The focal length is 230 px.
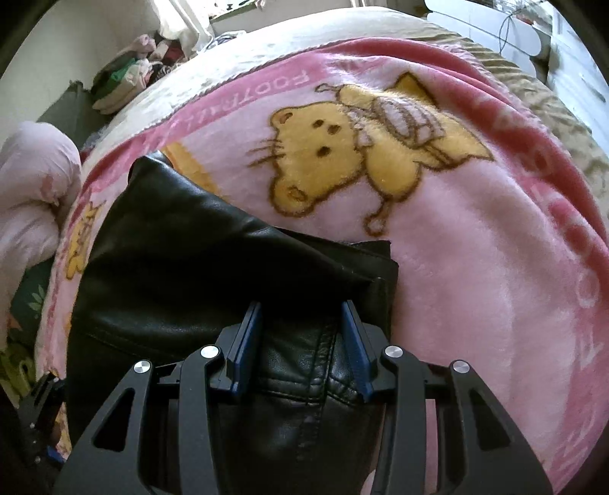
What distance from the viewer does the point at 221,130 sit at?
0.279m

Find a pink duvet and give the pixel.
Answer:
(30, 190)

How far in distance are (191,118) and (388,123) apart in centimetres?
35.2

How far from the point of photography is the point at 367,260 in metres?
0.133

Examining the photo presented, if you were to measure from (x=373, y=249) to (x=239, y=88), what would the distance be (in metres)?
0.385

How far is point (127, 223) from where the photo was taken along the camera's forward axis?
124mm

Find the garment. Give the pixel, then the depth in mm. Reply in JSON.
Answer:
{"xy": [212, 273], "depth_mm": 123}

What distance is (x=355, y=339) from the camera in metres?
0.088

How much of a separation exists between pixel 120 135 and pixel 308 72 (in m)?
0.847

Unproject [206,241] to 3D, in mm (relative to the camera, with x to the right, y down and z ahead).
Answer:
(-52, -5, 119)

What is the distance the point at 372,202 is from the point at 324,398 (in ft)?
0.422

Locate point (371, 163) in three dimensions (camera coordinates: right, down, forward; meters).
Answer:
(0.055, -0.069, 0.173)

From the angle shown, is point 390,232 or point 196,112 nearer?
point 390,232

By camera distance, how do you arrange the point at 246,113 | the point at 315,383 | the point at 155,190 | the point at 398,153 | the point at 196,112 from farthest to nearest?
the point at 196,112
the point at 246,113
the point at 398,153
the point at 155,190
the point at 315,383

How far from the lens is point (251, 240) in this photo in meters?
0.119

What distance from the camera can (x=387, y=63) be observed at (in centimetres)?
22.7

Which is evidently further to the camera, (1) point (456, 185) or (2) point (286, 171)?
(2) point (286, 171)

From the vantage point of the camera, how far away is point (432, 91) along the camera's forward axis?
181 mm

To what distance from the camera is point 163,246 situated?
0.393 feet
